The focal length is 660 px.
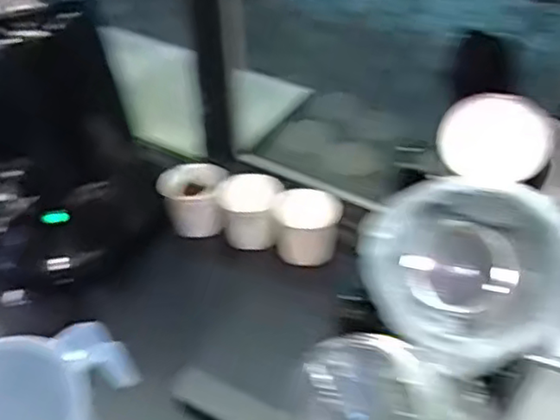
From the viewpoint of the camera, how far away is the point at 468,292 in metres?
0.42

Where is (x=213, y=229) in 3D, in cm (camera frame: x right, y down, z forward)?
(-8.8, 2.6, 87.3)

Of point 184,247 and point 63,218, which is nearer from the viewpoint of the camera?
point 63,218

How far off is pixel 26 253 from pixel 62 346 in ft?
1.05

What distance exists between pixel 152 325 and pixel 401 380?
42.5 centimetres

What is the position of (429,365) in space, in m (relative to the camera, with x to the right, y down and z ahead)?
(0.091, 0.094, 0.405)

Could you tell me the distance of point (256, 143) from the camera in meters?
1.00

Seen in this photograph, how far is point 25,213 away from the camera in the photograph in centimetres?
76.6

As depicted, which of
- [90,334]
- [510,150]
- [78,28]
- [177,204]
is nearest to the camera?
[510,150]

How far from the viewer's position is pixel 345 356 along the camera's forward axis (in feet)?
1.38

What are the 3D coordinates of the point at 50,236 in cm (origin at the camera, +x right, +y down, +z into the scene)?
(-28.2, 3.2, 80.1)

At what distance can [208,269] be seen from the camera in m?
0.87

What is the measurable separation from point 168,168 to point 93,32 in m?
0.19

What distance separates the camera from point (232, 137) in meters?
0.97

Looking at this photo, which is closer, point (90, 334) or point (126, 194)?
point (90, 334)

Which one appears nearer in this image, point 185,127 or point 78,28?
point 78,28

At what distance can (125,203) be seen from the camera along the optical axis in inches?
32.46

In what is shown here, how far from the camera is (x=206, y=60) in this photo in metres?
0.87

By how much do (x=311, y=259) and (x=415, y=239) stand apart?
16.20 inches

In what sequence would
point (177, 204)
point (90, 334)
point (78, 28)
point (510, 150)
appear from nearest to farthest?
point (510, 150), point (90, 334), point (78, 28), point (177, 204)

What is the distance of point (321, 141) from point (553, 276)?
0.57m

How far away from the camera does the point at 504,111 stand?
396 mm

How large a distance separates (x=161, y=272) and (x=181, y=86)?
24.8cm
